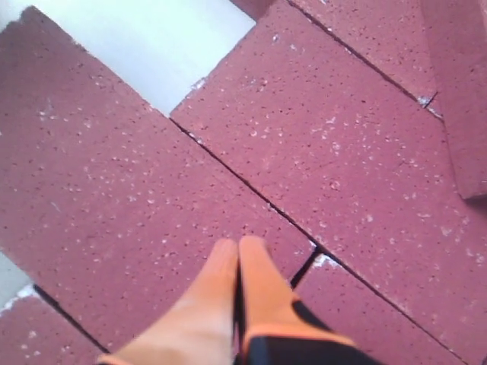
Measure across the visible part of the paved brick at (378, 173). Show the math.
Actual size ≈ 11.4 cm
Edge pixels: (321, 243), (429, 113)
Apparent size = √((429 − 321)² + (243 − 113)²) = 169 px
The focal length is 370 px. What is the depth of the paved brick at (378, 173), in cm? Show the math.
Distance = focal length × actual size ÷ apparent size = 370 × 11.4 ÷ 169 = 25.0 cm
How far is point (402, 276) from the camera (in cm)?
22.6
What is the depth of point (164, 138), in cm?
23.3
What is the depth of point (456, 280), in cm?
22.8
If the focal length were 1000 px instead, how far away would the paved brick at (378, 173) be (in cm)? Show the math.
Distance = focal length × actual size ÷ apparent size = 1000 × 11.4 ÷ 169 = 67.5 cm
